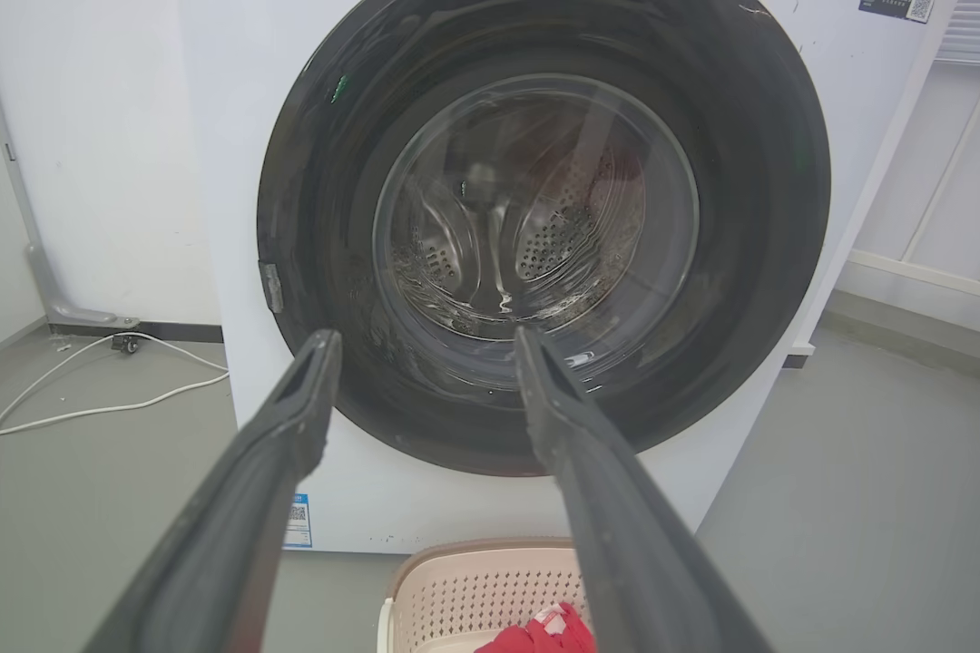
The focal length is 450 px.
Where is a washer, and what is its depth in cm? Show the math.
Position in the image: (523, 161)
Endpoints: (218, 276), (812, 276)
Apparent size = 812 − 218 = 594 px
Real size ≈ 54.5 cm
Distance = focal length × real size ÷ apparent size = 450 × 54.5 ÷ 594 = 41.3 cm
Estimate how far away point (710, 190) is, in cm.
38.2
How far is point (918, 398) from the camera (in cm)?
109.8
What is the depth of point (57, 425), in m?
0.86
